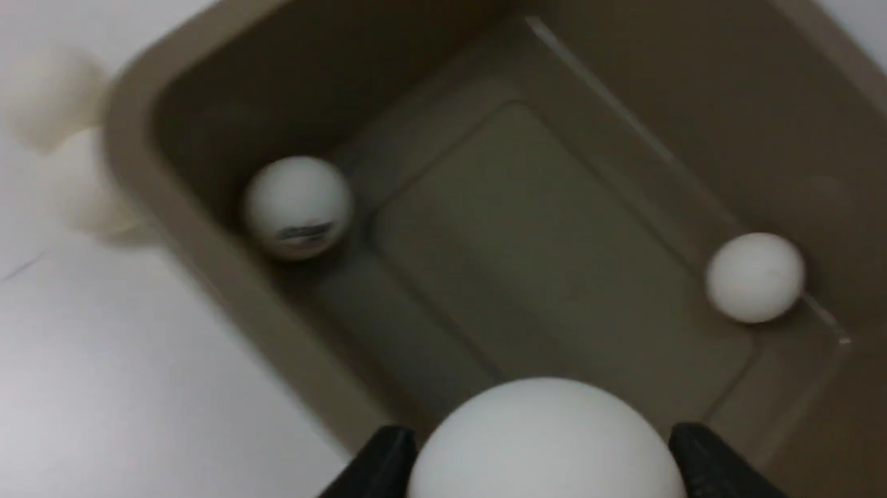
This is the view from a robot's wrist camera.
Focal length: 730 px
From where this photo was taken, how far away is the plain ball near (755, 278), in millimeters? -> 314 mm
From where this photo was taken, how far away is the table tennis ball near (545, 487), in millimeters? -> 95 mm
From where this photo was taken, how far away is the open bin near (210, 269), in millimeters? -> 205 mm
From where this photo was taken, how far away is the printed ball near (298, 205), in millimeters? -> 269 mm
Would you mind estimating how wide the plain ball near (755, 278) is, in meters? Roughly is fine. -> 0.04 m
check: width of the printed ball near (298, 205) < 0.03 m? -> no
